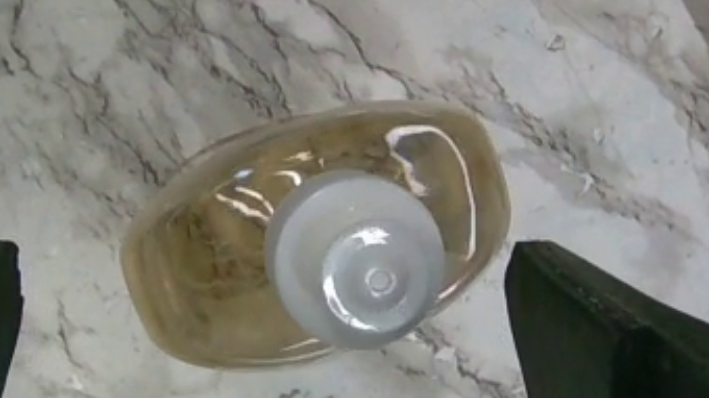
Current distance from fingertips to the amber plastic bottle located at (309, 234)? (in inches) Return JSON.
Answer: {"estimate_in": 0.6}
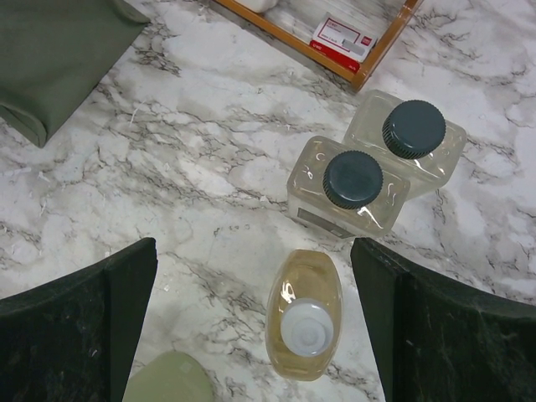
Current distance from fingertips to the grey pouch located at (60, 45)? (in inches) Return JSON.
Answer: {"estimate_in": 15.3}
